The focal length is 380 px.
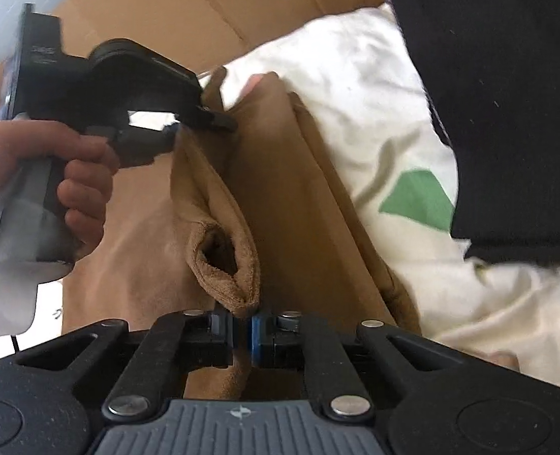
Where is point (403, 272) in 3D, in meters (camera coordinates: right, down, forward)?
(0.071, 0.026, 0.206)

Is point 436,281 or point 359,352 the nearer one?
point 359,352

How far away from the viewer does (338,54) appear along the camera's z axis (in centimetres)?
34.4

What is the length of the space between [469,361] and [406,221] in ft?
0.555

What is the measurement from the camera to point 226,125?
1.017ft

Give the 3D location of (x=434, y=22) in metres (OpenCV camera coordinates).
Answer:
(0.095, -0.119, 0.186)

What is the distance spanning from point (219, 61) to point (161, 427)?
537 millimetres

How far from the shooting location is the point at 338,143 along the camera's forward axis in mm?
287

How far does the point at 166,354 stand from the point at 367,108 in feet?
0.890

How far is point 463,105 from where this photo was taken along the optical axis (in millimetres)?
182

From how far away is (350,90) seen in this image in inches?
12.37

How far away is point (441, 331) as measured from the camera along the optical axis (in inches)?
6.92

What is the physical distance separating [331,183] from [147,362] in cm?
21.2

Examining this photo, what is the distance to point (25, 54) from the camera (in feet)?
0.560

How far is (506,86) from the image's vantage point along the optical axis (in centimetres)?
16.1

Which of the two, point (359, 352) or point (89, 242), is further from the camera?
point (89, 242)

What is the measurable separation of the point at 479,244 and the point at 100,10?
0.565 m

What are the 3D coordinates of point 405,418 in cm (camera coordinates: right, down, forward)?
(2.1, 3.1, 5.3)

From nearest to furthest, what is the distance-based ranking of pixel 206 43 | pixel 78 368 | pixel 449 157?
1. pixel 78 368
2. pixel 449 157
3. pixel 206 43

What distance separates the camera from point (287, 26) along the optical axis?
0.437 m

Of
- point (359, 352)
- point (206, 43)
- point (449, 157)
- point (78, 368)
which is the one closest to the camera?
point (78, 368)

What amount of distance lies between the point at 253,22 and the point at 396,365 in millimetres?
474

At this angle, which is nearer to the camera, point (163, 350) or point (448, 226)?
point (163, 350)
